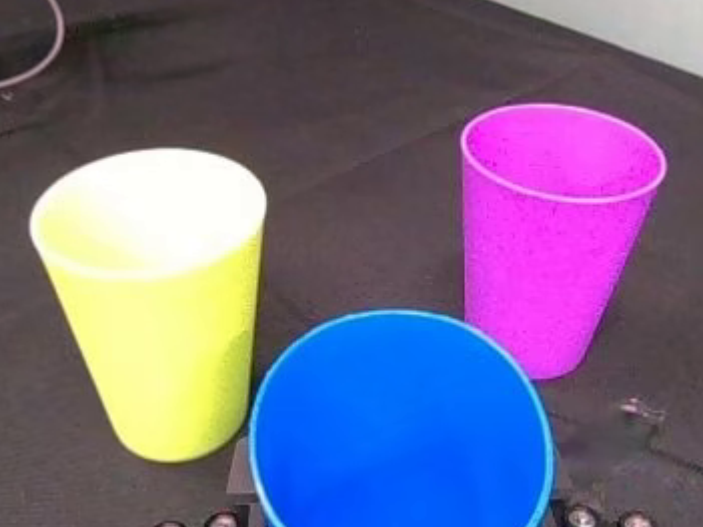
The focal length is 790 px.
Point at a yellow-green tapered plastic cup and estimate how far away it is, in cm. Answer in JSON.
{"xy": [147, 237], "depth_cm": 24.8}
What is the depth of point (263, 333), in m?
0.299
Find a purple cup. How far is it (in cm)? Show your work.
Position in the image: (557, 233)
Edge pixels: (464, 198), (621, 268)
Span in pixels = √((621 - 464)² + (268 - 198)²) = 172 px
Real span ≈ 5.4 cm
Distance = focal length · real span / span in pixels = 790 · 5.4 / 172 = 24.8 cm
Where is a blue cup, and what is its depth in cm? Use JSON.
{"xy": [401, 447], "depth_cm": 18.3}
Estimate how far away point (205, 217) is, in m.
0.246
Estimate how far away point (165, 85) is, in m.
0.477
